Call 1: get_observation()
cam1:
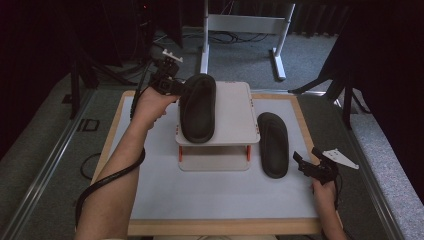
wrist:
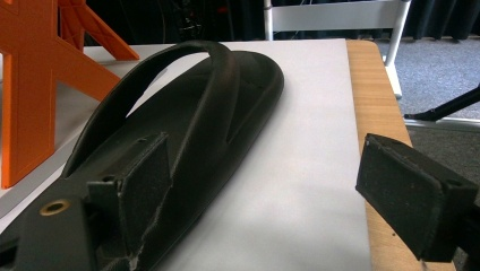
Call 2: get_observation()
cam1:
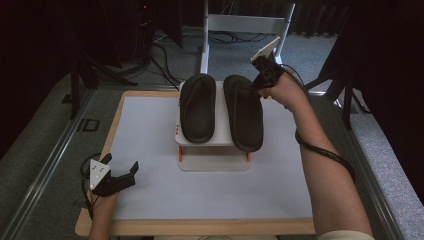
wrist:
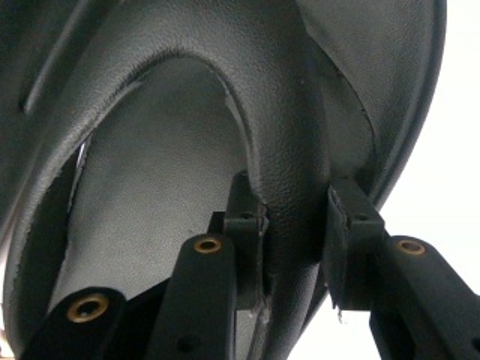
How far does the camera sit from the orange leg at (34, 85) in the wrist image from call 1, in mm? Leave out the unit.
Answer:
179
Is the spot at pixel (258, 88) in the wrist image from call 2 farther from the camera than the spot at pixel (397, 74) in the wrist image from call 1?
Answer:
no
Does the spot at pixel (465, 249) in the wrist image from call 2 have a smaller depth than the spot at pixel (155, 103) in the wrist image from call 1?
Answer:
no
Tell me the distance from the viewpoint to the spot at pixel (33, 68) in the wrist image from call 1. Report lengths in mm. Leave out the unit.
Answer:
177
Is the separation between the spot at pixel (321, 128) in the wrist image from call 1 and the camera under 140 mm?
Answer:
no
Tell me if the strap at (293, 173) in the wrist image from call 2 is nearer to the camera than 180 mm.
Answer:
yes
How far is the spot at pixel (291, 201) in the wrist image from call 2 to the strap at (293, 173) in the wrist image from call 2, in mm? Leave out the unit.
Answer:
8
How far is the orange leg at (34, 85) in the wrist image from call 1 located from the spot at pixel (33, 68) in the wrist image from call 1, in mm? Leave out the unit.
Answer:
12
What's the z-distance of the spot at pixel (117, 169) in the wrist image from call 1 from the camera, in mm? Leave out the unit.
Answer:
67
